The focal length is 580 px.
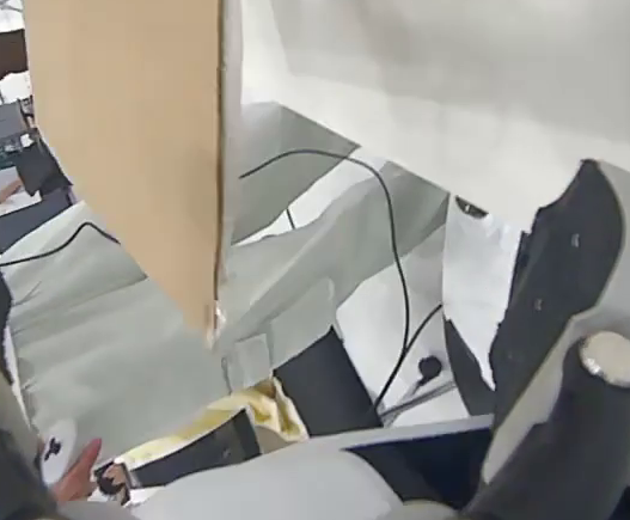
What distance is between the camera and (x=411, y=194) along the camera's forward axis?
93.2 centimetres

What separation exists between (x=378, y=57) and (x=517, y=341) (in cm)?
29.1

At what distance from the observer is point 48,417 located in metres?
0.689

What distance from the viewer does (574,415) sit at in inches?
2.79

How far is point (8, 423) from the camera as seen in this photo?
80mm

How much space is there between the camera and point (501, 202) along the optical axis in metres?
0.329

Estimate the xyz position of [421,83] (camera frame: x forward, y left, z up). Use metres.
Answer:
(0.330, -0.061, 0.104)

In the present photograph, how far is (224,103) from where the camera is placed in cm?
12.8

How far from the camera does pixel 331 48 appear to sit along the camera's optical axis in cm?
38.5

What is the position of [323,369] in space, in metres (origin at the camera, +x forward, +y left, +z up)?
(1.083, -0.006, -0.199)

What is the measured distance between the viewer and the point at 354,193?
2.950 ft

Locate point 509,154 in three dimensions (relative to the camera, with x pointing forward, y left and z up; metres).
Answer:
(0.305, -0.102, 0.056)

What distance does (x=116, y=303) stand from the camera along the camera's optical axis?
77.0 centimetres
